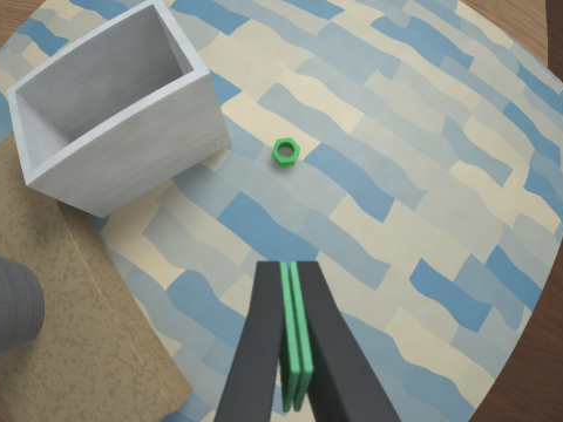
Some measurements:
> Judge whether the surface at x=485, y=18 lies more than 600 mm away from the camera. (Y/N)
N
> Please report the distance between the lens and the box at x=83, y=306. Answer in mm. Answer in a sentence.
The distance between the camera and the box at x=83, y=306 comes out to 159 mm.
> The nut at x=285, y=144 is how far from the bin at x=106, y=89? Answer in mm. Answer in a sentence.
A straight line from the bin at x=106, y=89 to the nut at x=285, y=144 would be 121 mm long.
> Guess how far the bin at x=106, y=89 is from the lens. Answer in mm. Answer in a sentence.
The range from the camera to the bin at x=106, y=89 is 189 mm.
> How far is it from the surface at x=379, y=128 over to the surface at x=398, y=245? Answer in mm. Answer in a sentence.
The segment joining the surface at x=379, y=128 and the surface at x=398, y=245 has a length of 80 mm.
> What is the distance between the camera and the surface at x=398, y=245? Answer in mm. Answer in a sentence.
In camera coordinates, the surface at x=398, y=245 has a depth of 210 mm.
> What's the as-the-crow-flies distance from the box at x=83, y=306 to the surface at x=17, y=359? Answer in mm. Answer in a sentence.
The actual distance between the box at x=83, y=306 and the surface at x=17, y=359 is close to 65 mm.
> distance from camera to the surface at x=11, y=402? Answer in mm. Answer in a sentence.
Along the camera's viewing axis, the surface at x=11, y=402 is 143 mm out.
